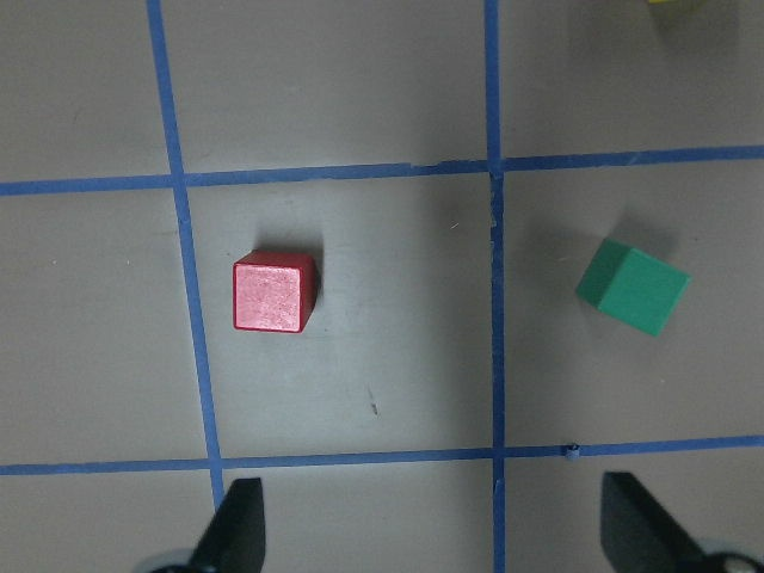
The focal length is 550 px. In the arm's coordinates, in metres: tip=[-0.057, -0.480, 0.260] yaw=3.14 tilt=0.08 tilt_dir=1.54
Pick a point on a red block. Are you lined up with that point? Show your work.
Red block: pixel (275, 283)
Going straight down, the gripper lands at: (403, 293)
Error right in the picture ≈ -0.090 m
Error up in the picture ≈ 0.020 m
Picture right, in the arm's axes = (cos(yaw), sin(yaw)) = (cos(3.14), sin(3.14)) = (-1.000, 0.002)
Picture up, in the arm's axes = (-sin(yaw), cos(yaw)) = (-0.002, -1.000)
Move = error right × picture right + error up × picture up = -0.090 × (-1.000, 0.002) + 0.020 × (-0.002, -1.000) = (0.090, -0.020) m
Target = tip + move = (-0.057, -0.480) + (0.090, -0.020) = (0.033, -0.500) m
Distance to move = √(0.090² + (-0.020)²) = 0.092 m
Lined up (within 0.02 m)? 0.092 ≥ 0.02, so no
